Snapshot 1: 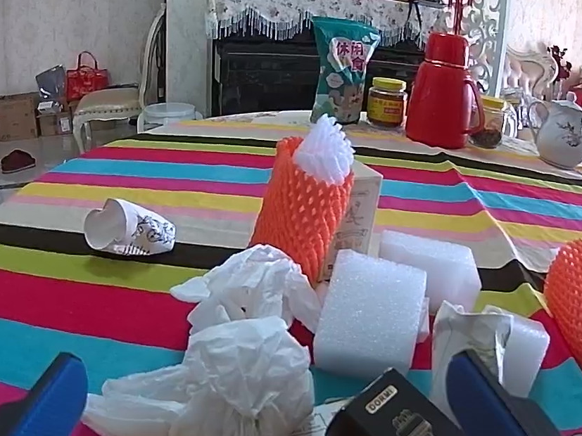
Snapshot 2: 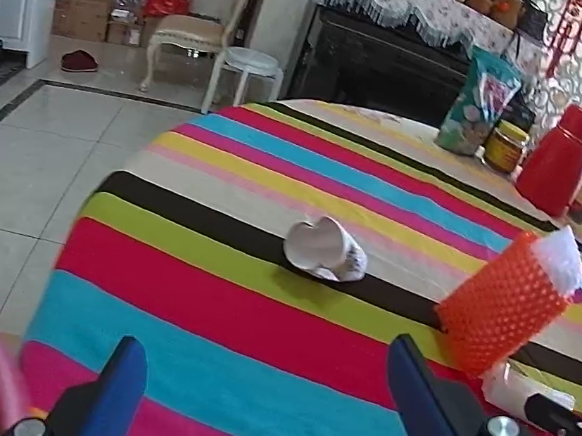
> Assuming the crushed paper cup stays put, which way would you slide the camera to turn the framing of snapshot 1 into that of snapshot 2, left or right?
Left.
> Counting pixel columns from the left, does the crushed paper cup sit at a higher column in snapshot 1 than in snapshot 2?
No.
